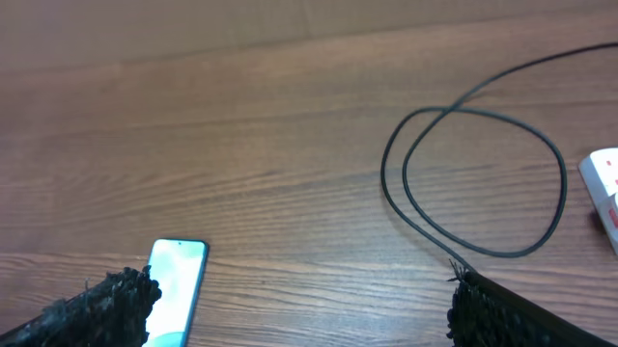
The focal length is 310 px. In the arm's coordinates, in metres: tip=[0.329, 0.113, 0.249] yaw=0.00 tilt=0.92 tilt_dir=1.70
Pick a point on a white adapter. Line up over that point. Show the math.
White adapter: pixel (600, 165)
Going straight down, the gripper lands at: (351, 321)
Gap right in the picture ≈ 0.267 m
Gap up in the picture ≈ 0.145 m
Picture right, in the arm's axes = (cos(yaw), sin(yaw)) = (cos(0.00), sin(0.00)) = (1.000, 0.000)
Picture up, in the arm's axes = (-sin(yaw), cos(yaw)) = (0.000, 1.000)
Move = gap right * picture right + gap up * picture up = 0.267 * (1.000, 0.000) + 0.145 * (0.000, 1.000) = (0.267, 0.145) m
Target = tip + move = (0.329, 0.113) + (0.267, 0.145) = (0.596, 0.258) m
Distance to move = sqrt(0.267^2 + 0.145^2) = 0.304 m
Already lined up (within 0.02 m)? 0.304 >= 0.02, so no
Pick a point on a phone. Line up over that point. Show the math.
Phone: pixel (177, 260)
Going straight down, the gripper lands at: (351, 321)
Gap right in the picture ≈ -0.206 m
Gap up in the picture ≈ 0.068 m
Picture right, in the arm's axes = (cos(yaw), sin(yaw)) = (cos(0.00), sin(0.00)) = (1.000, 0.000)
Picture up, in the arm's axes = (-sin(yaw), cos(yaw)) = (0.000, 1.000)
Move = gap right * picture right + gap up * picture up = -0.206 * (1.000, 0.000) + 0.068 * (0.000, 1.000) = (-0.206, 0.068) m
Target = tip + move = (0.329, 0.113) + (-0.206, 0.068) = (0.123, 0.181) m
Distance to move = sqrt((-0.206)^2 + 0.068^2) = 0.217 m
Already lined up (within 0.02 m)? 0.217 >= 0.02, so no
